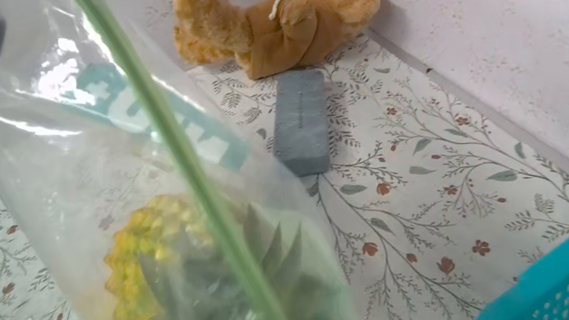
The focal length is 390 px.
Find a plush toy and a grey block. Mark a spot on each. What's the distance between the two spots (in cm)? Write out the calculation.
Plush toy: at (273, 22), depth ≈ 54.5 cm
Grey block: at (300, 122), depth ≈ 48.7 cm
Gap in the image plane ≈ 14.2 cm
Depth gap = 54.5 − 48.7 = 5.8 cm
Distance = √(gap in the image plane² + depth gap²) = √(14.2² + 5.8²) = 15.3 cm
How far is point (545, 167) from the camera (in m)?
0.446
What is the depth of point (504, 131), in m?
0.489
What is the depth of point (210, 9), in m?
0.486
